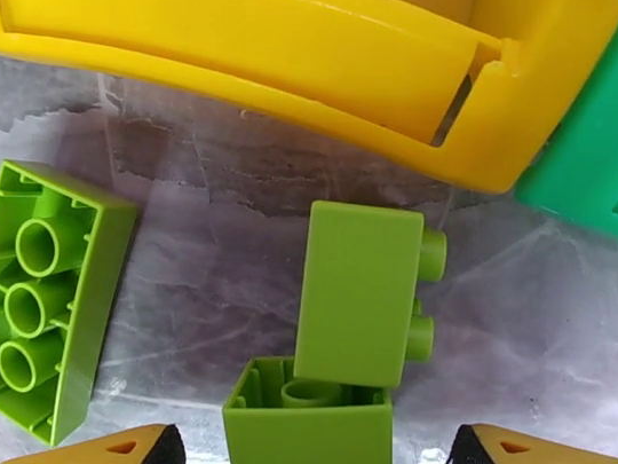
If a person has spotted the lime green lego at (57,233), is looking rightward in the picture the right advice for finding the square green brick at (363,324)?
yes
If someone pokes the left side of the lime green lego at (57,233) from the camera's perspective, does it slide farther or closer with respect to the square green brick at (363,324)?
closer
When the yellow bin at (417,9) is dragged toward the photo's centre, which side of it leads, right or left?
left
